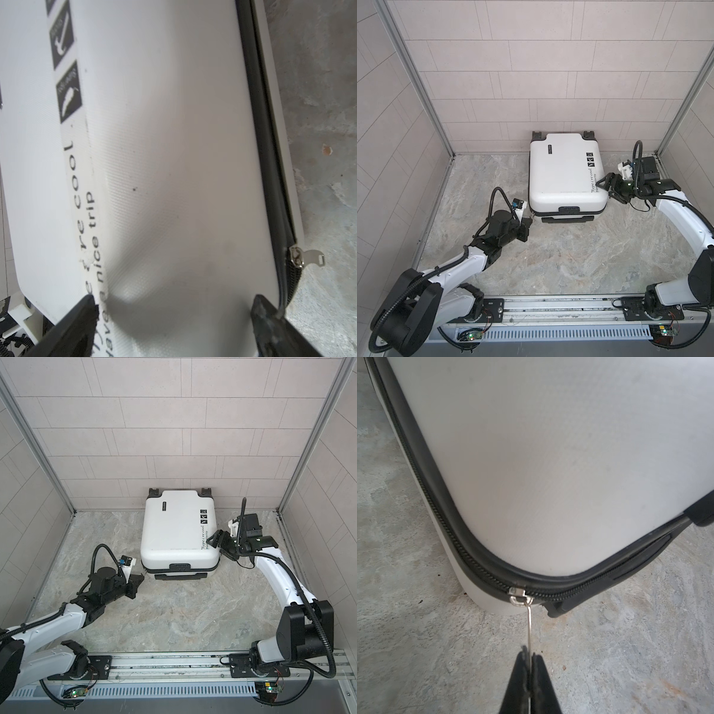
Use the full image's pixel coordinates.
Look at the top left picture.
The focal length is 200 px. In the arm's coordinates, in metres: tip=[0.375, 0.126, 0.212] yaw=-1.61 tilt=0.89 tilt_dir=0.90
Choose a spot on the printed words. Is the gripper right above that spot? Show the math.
Printed words: pixel (82, 191)
Spot straight below the gripper: (167, 306)
Error right in the picture ≈ -0.027 m
Error up in the picture ≈ 0.051 m
Picture right, in the arm's axes = (cos(yaw), sin(yaw)) = (cos(-1.61), sin(-1.61)) = (-0.039, -0.999)
Picture up, in the arm's axes = (-sin(yaw), cos(yaw)) = (0.999, -0.039)
Move = error right × picture right + error up × picture up = -0.027 × (-0.039, -0.999) + 0.051 × (0.999, -0.039) = (0.052, 0.025) m
Goal = tip + move = (0.375, 0.126) + (0.052, 0.025) = (0.427, 0.151) m
Distance to move = √(0.052² + 0.025²) = 0.058 m
Lined up (within 0.02 m)? 0.058 ≥ 0.02, so no
